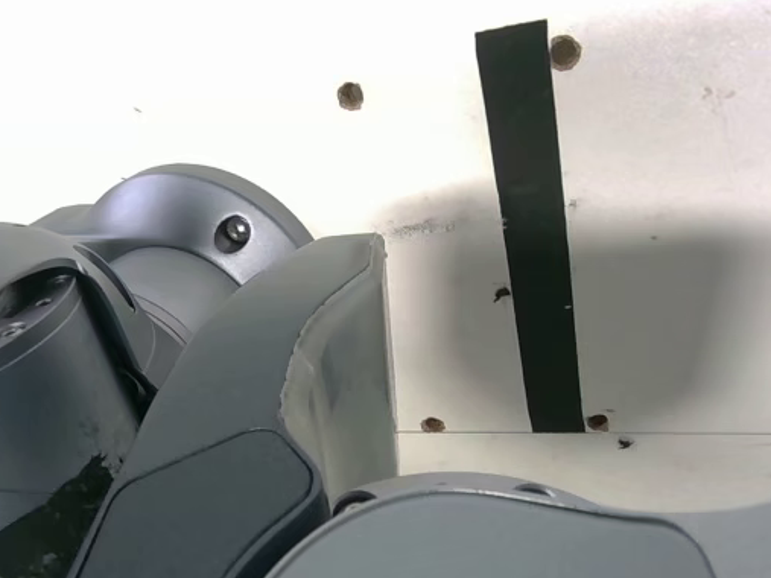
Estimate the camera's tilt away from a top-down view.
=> about 33°
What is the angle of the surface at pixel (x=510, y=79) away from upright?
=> about 90°
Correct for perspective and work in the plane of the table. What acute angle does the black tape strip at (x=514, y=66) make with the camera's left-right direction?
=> about 77°
